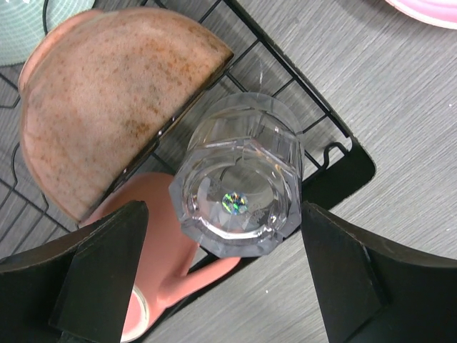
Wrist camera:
Prompt: how far in front of the tool tip is the mint-green bowl at (50,17), along the approach
Answer in m.
Response: Around 0.132 m.

Prompt: Tell me the sideways distance I'd have to cover to line up with the pink mug at (156,257). Answer in m.
Response: Left 0.039 m.

Prompt: The gripper needs to line up with the mint-green bowl at (50,17); what side-to-side move does that take? Answer in m.
Response: Left 0.124 m.

